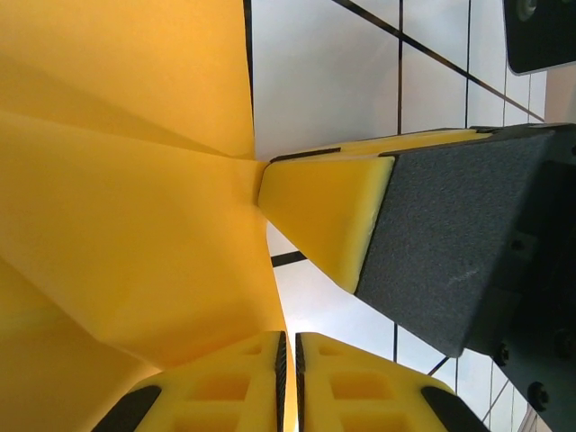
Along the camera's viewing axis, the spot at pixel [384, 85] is 17 centimetres out.
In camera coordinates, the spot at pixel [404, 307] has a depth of 9 centimetres.
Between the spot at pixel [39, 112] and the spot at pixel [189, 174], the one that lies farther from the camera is the spot at pixel [189, 174].
